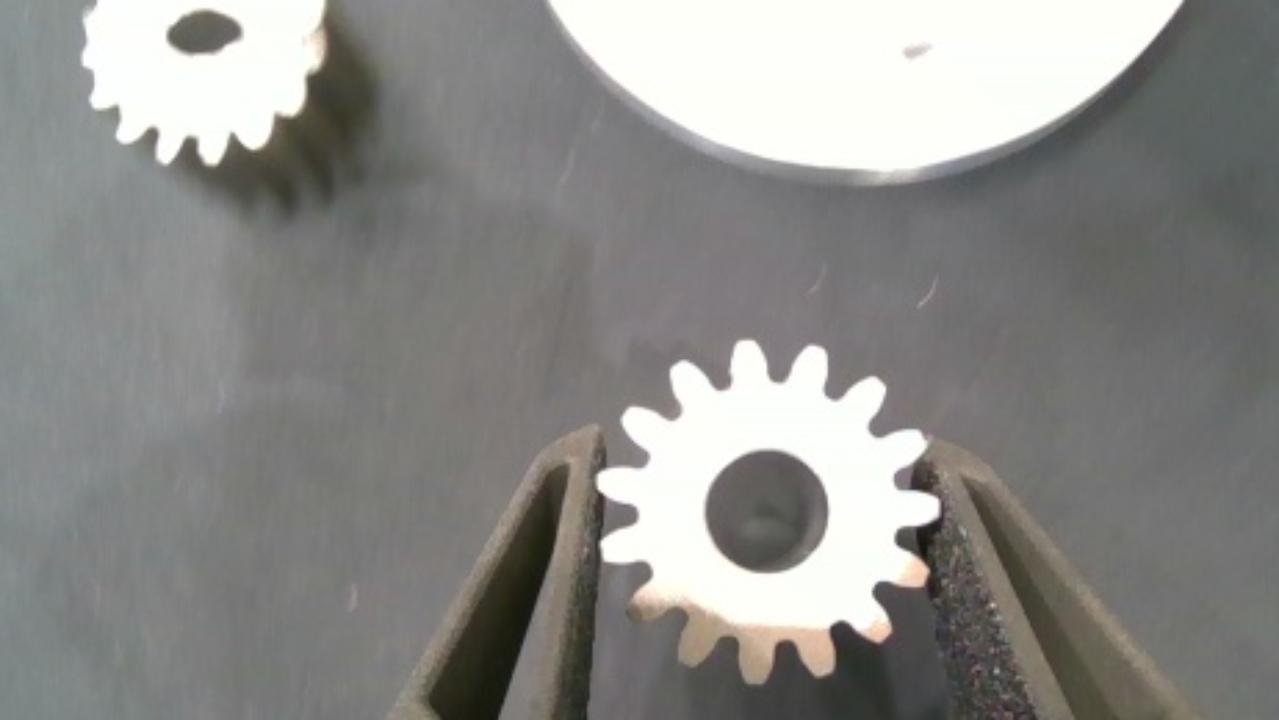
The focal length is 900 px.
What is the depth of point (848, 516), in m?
0.107
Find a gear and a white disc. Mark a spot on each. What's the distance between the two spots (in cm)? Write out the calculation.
Gear: pixel (773, 602), depth ~ 10.5 cm
White disc: pixel (859, 87), depth ~ 16.9 cm
Difference across the image ~ 9.2 cm
Depth difference = 16.9 - 10.5 = 6.4 cm
Straight-line distance = sqrt(difference across the image**2 + depth difference**2) = sqrt(9.2**2 + 6.4**2) = 11.2 cm
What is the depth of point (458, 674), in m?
0.083
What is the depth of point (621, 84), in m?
0.170
